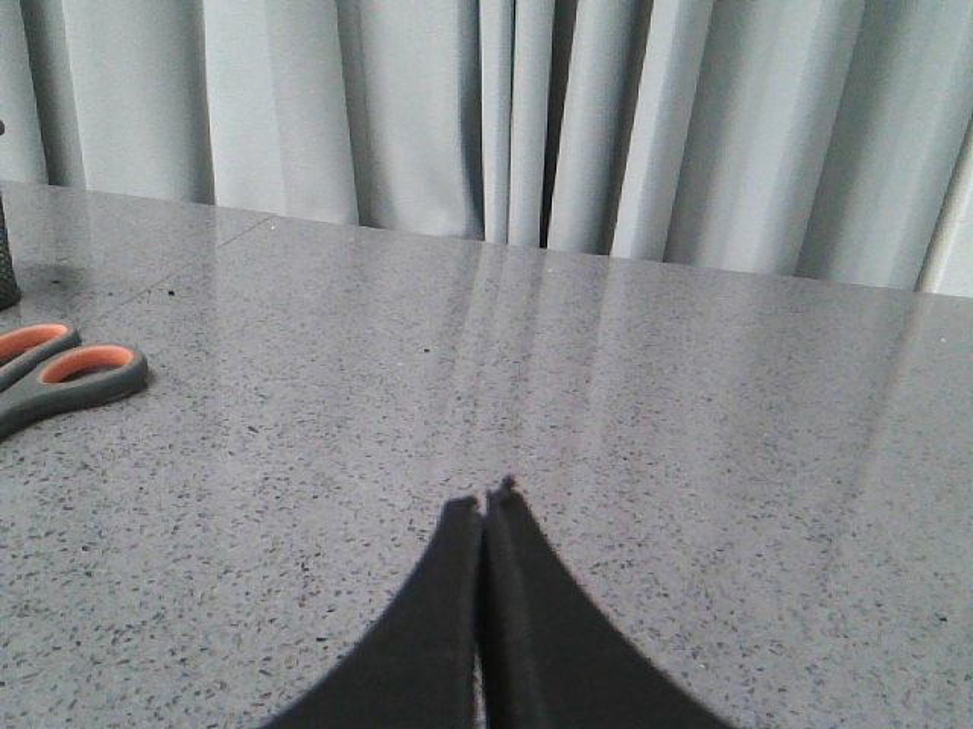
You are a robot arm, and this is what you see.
Q1. Exercise: find the lateral displacement from the fingertips to the scissors at pixel <52, 375>. Give it in inches. Roughly is fine. Positive means right.
A1. -8

Q2. How much does the wrist need to advance for the fingertips to be even with the scissors at pixel <52, 375> in inches? Roughly is fine.
A2. 8

